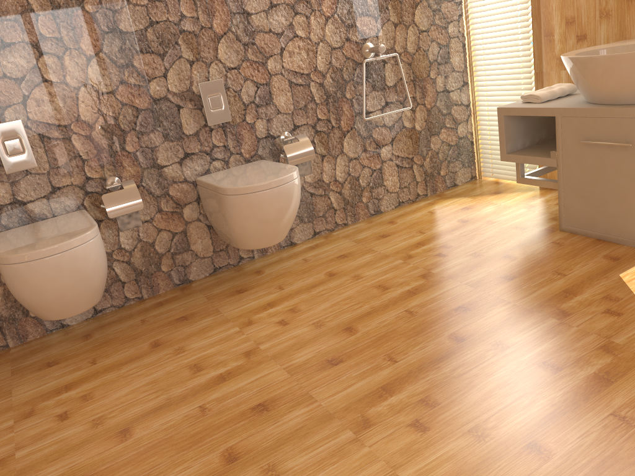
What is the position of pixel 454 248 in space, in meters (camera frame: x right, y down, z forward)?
(0.64, 0.05, 2.58)

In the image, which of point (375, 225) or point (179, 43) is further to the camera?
point (375, 225)

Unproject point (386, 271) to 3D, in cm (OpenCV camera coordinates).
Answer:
(31, 15, 248)

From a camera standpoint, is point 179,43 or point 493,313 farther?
point 179,43

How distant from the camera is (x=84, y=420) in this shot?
1790mm

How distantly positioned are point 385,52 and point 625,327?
6.34ft

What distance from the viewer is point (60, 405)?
6.23 ft

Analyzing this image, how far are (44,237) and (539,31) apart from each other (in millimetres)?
2582

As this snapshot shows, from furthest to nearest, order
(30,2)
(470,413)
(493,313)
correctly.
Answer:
(30,2) → (493,313) → (470,413)

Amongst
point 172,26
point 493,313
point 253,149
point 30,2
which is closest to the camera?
point 493,313

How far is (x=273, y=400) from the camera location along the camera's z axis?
1711 millimetres

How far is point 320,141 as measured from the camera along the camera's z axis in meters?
2.95

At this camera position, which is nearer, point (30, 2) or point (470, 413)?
point (470, 413)

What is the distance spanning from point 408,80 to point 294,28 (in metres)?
0.76

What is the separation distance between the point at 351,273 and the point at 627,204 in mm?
1176

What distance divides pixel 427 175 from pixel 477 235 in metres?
0.77

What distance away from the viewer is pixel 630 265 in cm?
212

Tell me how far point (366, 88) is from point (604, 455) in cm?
222

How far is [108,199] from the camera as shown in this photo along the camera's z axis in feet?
7.67

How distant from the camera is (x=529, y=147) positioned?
2732mm

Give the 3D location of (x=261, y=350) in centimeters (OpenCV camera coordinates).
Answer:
(-21, 41, 201)

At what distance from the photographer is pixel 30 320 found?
2412mm

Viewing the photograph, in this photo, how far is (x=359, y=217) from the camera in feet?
10.4
